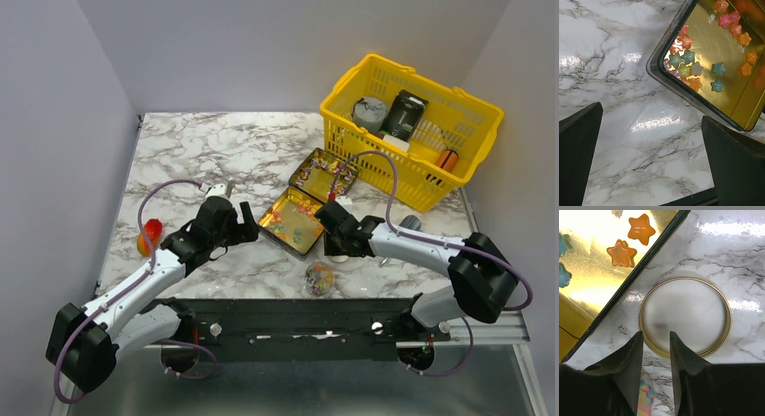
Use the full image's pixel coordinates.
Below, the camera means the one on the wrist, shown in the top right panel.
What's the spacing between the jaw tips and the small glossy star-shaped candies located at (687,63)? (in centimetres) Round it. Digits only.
14
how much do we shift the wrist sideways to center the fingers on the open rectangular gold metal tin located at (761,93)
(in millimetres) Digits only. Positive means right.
167
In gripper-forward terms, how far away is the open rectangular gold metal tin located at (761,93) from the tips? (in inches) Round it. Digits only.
4
